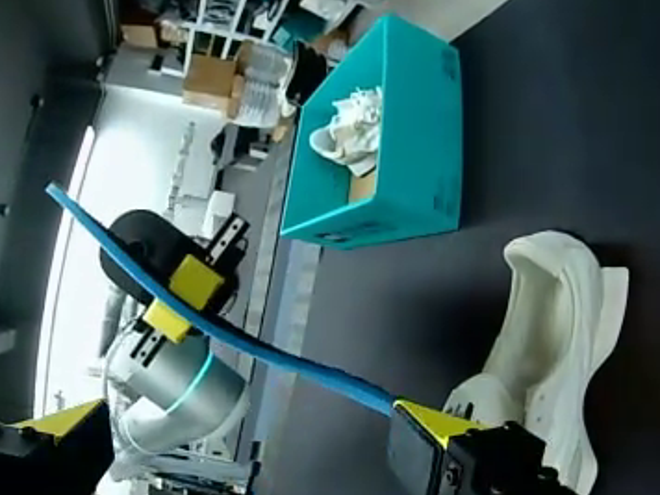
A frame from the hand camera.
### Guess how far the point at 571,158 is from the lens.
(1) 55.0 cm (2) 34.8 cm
2

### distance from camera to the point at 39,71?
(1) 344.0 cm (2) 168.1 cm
1

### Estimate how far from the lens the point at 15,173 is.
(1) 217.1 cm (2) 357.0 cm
2

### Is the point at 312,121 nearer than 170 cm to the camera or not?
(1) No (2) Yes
2

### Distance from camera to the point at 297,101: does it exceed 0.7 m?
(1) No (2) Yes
2

